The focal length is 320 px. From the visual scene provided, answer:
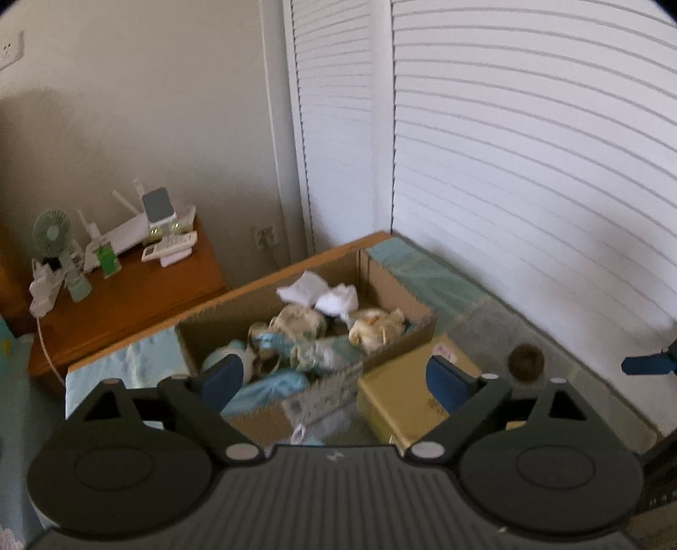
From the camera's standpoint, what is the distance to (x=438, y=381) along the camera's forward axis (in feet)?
0.404

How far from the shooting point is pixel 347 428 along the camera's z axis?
0.269m

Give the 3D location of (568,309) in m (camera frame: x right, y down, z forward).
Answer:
(0.280, 0.030, 0.304)

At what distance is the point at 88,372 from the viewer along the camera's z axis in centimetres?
31.7

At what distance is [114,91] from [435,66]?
74.8 cm

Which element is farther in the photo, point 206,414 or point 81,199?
point 81,199

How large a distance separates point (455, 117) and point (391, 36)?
0.553 ft

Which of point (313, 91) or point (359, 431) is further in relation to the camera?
point (313, 91)

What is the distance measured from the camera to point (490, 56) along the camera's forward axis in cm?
25.7

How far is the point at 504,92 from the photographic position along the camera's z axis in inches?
10.56

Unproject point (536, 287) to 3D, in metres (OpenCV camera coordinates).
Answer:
(0.253, 0.004, 0.339)

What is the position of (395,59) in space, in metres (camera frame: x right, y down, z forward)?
(0.090, -0.338, 0.377)

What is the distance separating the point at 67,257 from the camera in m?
0.498

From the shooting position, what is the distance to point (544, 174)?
27.5 cm

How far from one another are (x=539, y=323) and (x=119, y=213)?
964 millimetres

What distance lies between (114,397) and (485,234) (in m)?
0.425

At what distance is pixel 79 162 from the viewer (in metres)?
0.568

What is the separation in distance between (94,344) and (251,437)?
42.3cm

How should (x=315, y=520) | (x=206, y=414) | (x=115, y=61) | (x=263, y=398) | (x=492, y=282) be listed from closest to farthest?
(x=315, y=520) → (x=206, y=414) → (x=263, y=398) → (x=492, y=282) → (x=115, y=61)

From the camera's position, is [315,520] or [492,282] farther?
[492,282]

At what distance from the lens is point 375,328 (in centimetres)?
30.5

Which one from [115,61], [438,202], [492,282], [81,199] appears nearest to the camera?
[492,282]

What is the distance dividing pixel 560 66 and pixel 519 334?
31.0 centimetres
